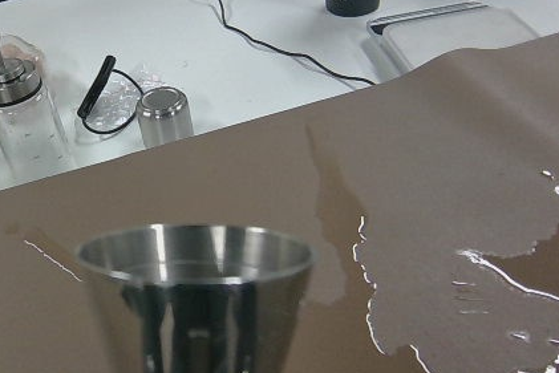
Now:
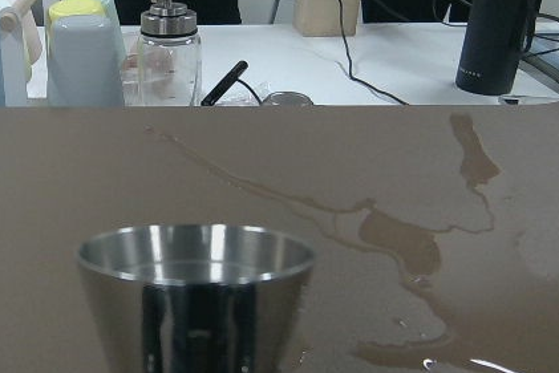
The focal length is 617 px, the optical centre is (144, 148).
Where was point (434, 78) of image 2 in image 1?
[305, 6]
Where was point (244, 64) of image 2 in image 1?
[112, 58]
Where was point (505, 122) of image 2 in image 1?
[360, 122]
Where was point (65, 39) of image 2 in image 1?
out of view
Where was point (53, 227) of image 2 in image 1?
out of view
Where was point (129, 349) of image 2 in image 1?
moved
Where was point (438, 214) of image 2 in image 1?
hidden
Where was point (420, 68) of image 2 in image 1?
out of view
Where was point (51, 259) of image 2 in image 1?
out of view
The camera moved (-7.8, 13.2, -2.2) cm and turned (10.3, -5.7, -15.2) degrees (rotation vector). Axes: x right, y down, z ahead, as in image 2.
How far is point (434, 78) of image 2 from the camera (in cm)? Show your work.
Same point in image 1: (305, 6)
Lens distortion: small
With the camera's turn undone = (305, 6) rotated by (-10.3, 5.7, 15.2) degrees = (386, 171)
Shift in y = 171 − 78 = 93 px
Pixels from centre = 171 − 148 = 23 px
Depth = (focal length × move down − pixels from centre × move ahead) / shift = (617 × 13.2 − 23 × (-2.2)) / 93 = (8144.4 − (-50.6)) / 93 = 8195 / 93 = 88.1 cm
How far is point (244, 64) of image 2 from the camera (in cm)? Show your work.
Same point in image 1: (112, 58)
Lens distortion: small
With the camera's turn undone = (112, 58) rotated by (-10.3, 5.7, 15.2) degrees = (183, 171)
Shift in y = 171 − 64 = 107 px
Pixels from centre = 171 − 148 = 23 px
Depth = (focal length × move down − pixels from centre × move ahead) / shift = (617 × 13.2 − 23 × (-2.2)) / 107 = (8144.4 − (-50.6)) / 107 = 8195 / 107 = 76.6 cm
